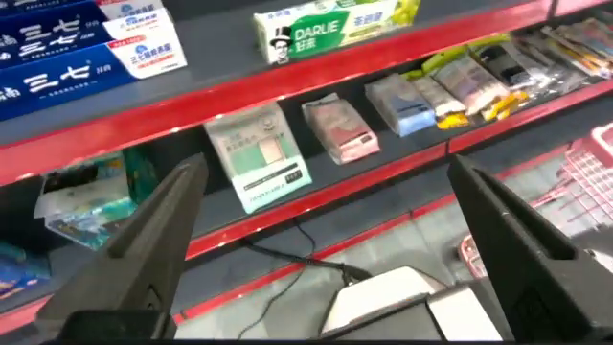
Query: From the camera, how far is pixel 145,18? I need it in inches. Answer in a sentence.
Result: The z-distance from the camera to pixel 145,18 is 14 inches.
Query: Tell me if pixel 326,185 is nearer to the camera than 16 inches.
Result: No
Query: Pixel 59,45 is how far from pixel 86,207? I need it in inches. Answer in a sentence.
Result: In the real scene, pixel 86,207 and pixel 59,45 are separated by 11 inches, point to point.
